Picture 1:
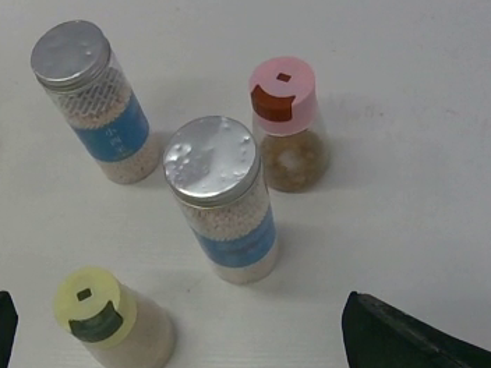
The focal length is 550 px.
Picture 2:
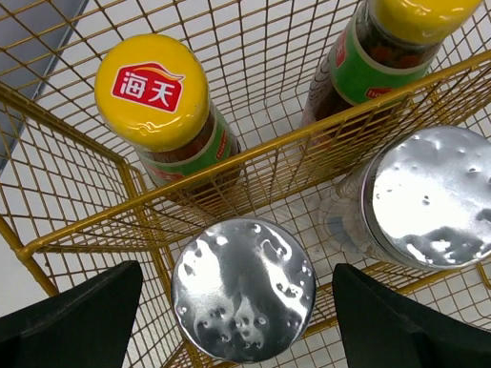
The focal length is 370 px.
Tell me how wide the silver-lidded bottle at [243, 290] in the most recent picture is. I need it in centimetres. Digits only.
5.6
